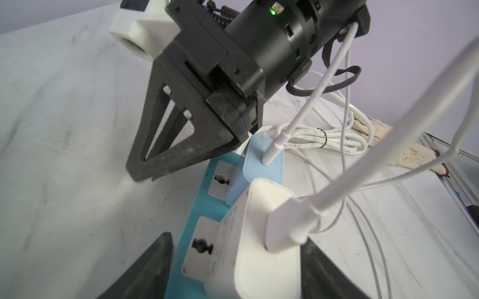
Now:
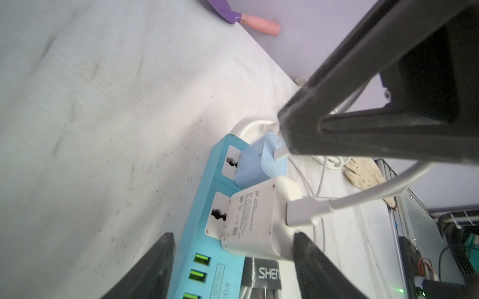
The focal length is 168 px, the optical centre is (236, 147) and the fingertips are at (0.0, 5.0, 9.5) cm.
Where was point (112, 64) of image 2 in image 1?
[84, 126]
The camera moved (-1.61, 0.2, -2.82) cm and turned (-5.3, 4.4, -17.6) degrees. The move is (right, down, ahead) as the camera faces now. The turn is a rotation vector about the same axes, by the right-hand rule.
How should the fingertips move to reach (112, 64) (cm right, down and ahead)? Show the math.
In image 1: (84, 126)
Lens distortion: small
With the camera's turn undone = (84, 126) rotated by (5.3, -4.4, 17.6) degrees = (72, 56)
Disparity in x = 72 - 112 = -40 px
Pixels from centre = 72 - 236 = -164 px
Depth = (focal length * move right - pixels from centre * move ahead) / disparity = (168 * (-1.61) - (-164) * (-2.82)) / (-40) = (-270.48 - 462.48) / (-40) = -732.96 / (-40) = 18.3 cm
Right of the camera ≈ -13.6 cm
Down from the camera ≈ -8.5 cm
From the fingertips = (right, down, depth) - fingertips = (-13.6, -8.5, 18.3) - (0.0, 5.0, 9.5) = (-13.6, -13.5, 8.8) cm
Would closing now pinch that exact spot? no
